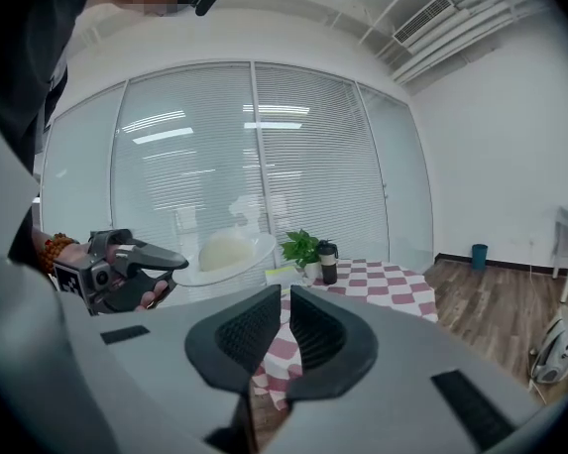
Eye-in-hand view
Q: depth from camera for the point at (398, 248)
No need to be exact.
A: 135 cm.
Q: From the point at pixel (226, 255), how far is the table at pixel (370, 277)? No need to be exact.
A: 73 cm.
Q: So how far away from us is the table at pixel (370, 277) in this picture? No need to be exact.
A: 67 cm.
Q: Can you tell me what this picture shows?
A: It is a wide-angle view from a gripper in a white room with glass partitions and blinds, showing a person with another hand-held gripper near a pale dish and a table with a checkered cloth.
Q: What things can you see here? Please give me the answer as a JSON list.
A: ["gripper with black fingers", "hand-held gripper", "person's hand", "beaded bracelet", "pale dish", "potted plant", "dark bottle", "checkered tablecloth", "glass partitions", "window blinds", "trash bin", "wood floor"]
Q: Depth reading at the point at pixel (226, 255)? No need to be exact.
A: 19 cm.
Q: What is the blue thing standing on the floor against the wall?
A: It looks like a trash bin.
